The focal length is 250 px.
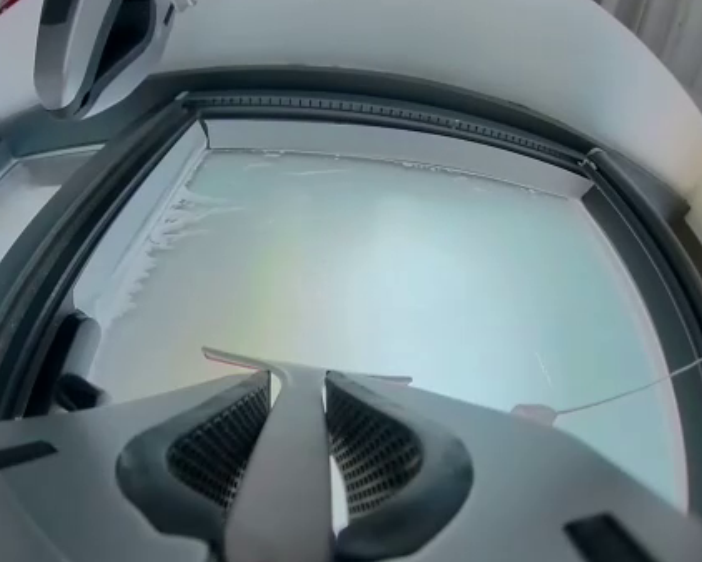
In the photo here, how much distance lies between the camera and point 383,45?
29.8 centimetres

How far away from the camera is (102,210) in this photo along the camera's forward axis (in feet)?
0.520

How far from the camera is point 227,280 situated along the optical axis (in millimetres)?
221

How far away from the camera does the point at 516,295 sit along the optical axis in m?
0.277

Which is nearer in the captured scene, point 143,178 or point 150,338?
point 150,338

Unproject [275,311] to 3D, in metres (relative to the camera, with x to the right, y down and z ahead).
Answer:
(-0.066, 0.028, 0.215)

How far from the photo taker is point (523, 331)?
25.1cm

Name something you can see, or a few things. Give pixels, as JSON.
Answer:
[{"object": "squeegee", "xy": [286, 461]}]

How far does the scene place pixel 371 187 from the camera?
338 mm

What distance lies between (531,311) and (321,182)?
306 millimetres

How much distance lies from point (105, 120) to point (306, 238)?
0.500m

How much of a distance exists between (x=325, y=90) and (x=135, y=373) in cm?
43.1

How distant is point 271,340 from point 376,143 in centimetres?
32.1

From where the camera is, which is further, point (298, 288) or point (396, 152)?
point (396, 152)

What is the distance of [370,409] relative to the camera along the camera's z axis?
0.081 meters

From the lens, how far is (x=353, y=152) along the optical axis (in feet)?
1.200

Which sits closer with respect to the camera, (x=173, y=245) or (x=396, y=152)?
(x=173, y=245)

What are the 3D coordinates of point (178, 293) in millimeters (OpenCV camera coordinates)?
(-160, 16, 202)
